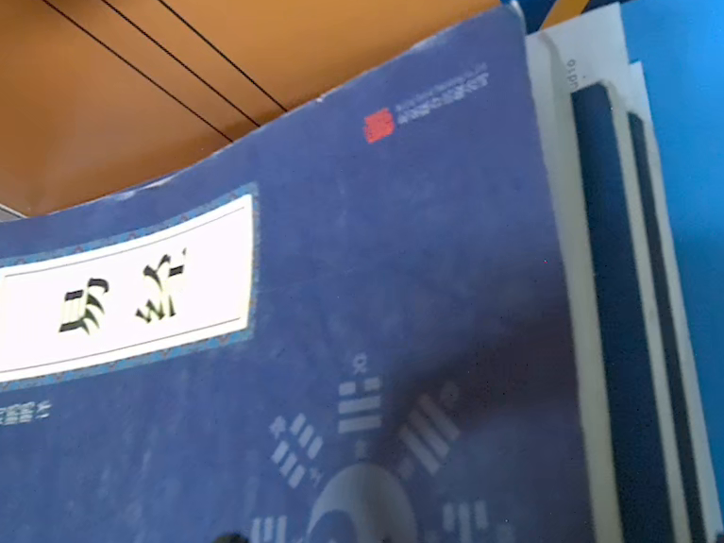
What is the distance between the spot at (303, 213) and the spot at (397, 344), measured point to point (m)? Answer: 0.040m
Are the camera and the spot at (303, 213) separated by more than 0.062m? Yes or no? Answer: yes
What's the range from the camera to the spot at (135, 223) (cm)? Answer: 18.5cm
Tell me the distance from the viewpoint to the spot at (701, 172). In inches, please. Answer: 6.1in
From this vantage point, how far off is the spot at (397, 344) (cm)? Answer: 12.4cm
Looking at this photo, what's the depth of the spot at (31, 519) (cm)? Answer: 18.0cm
